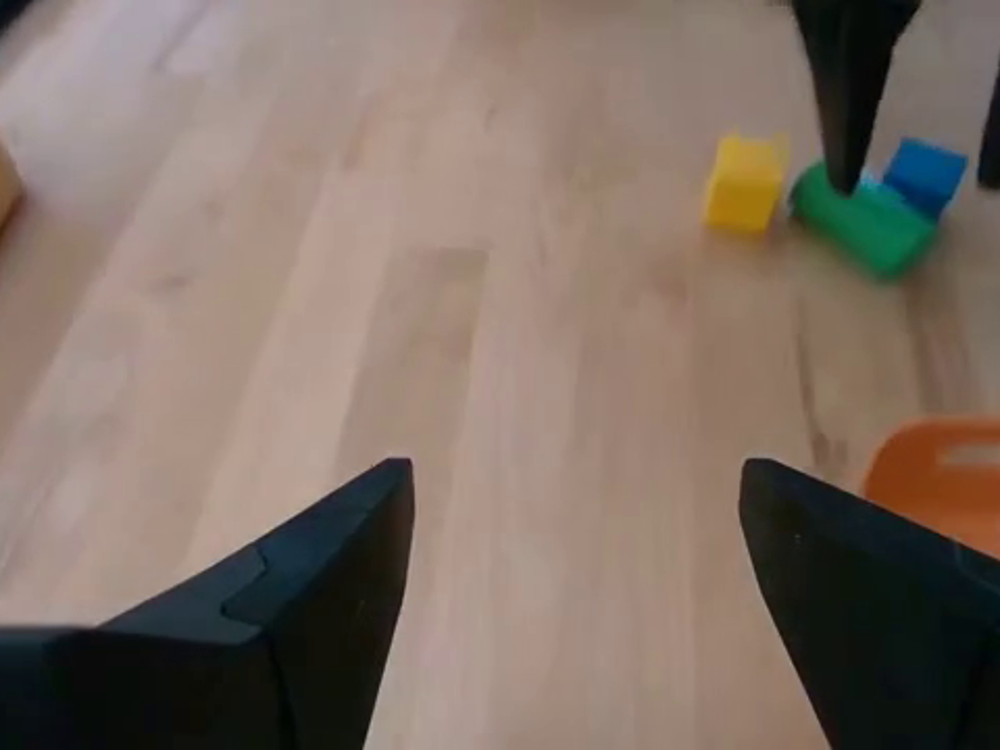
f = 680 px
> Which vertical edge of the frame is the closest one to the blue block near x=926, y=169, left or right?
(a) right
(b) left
(a) right
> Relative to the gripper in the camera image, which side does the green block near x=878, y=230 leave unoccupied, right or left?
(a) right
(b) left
(b) left
